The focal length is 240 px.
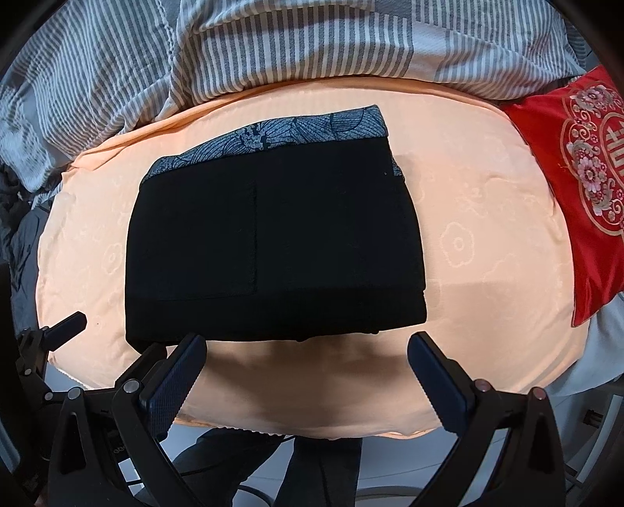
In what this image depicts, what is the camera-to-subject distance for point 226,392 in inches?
8.61

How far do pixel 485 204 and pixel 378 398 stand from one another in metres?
0.256

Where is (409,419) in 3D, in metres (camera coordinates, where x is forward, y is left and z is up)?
(0.200, -0.109, -0.163)

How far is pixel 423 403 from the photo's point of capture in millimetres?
197

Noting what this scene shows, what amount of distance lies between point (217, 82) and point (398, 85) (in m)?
0.291

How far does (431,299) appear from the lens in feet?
0.701

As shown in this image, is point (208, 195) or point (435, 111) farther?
point (435, 111)

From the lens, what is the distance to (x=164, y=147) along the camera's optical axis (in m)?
0.315

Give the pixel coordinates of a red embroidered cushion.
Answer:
(585, 176)

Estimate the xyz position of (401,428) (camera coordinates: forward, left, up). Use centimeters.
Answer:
(20.3, -10.2, -17.7)

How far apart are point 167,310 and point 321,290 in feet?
0.419

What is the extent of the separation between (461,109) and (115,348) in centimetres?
63.0

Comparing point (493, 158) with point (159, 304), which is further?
point (493, 158)

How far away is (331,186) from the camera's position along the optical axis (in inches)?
7.28

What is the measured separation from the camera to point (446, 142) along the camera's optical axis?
259 mm

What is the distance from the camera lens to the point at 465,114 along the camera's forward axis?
0.274 meters

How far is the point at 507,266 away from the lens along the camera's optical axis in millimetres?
211

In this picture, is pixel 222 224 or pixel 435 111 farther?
pixel 435 111
